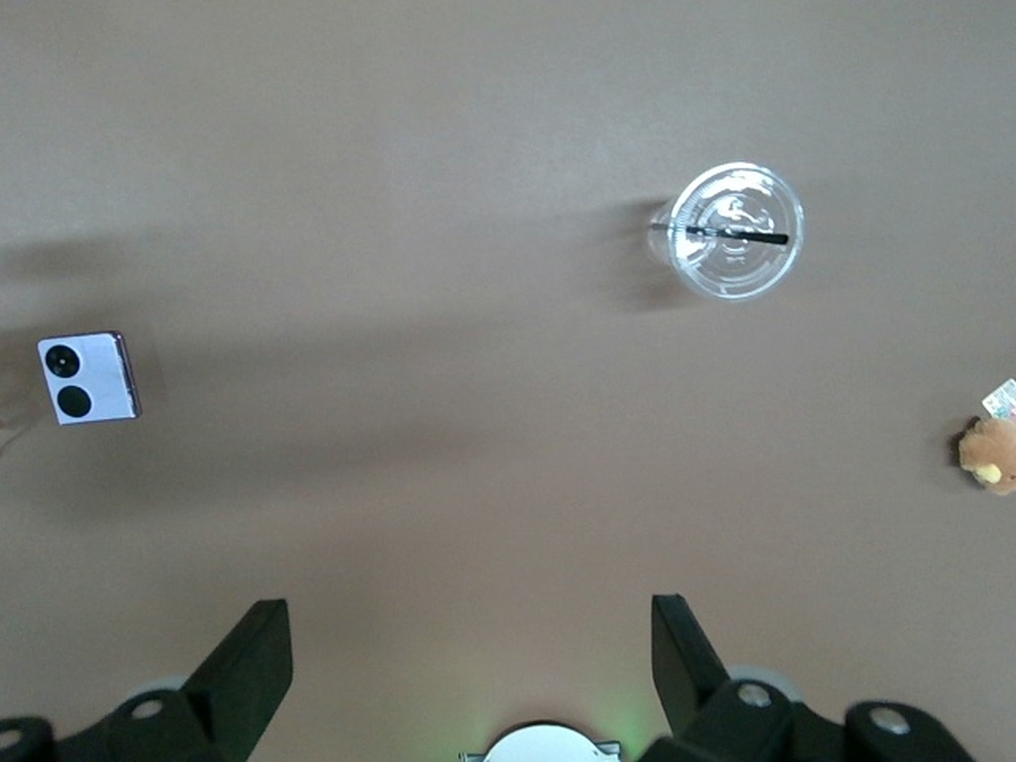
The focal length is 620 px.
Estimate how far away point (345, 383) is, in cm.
59.9
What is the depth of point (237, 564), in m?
0.643
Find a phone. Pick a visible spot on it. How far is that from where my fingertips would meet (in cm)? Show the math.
Where the fingertips would meet: at (471, 607), depth ~ 16.4 cm
Phone: at (89, 378), depth ~ 57.7 cm
Forward = object depth - fingertip depth = 57.7 - 16.4 = 41.3 cm
Right of the fingertips ~ -38.9 cm
Down from the fingertips ~ -6.4 cm
Distance = sqrt(forward**2 + right**2 + down**2) = sqrt(41.3**2 + (-38.9)**2 + (-6.4)**2) = 57.1 cm
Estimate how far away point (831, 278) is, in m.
0.584
